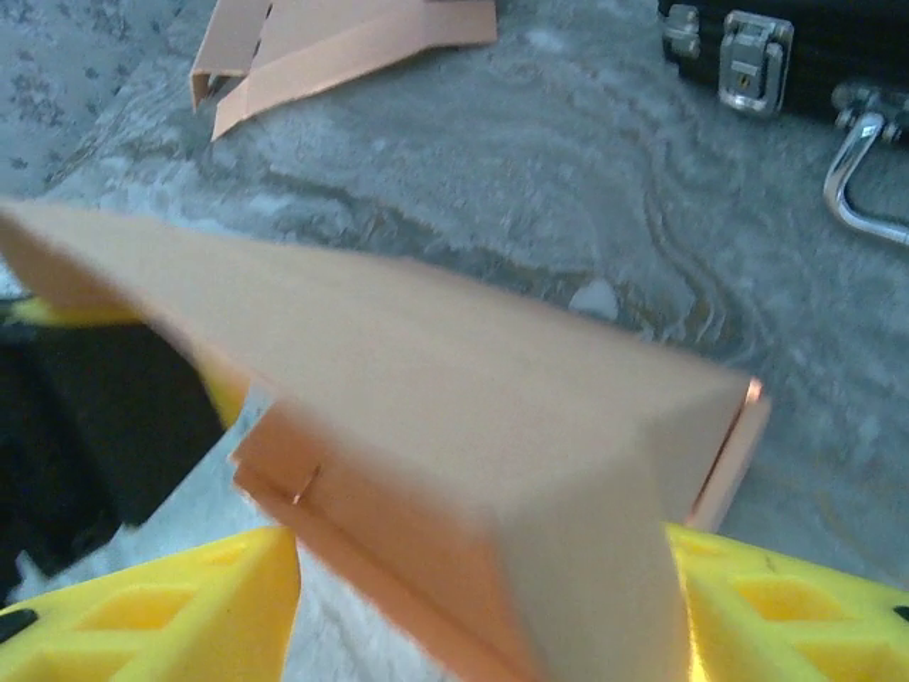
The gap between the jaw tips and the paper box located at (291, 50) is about 15.8 inches.
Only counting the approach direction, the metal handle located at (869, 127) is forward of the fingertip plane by 5.3 inches.
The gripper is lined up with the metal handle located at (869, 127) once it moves 5.6 inches to the right and 2.3 inches up.
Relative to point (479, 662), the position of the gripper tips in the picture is higher.
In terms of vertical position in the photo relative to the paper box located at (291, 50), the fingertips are further down.
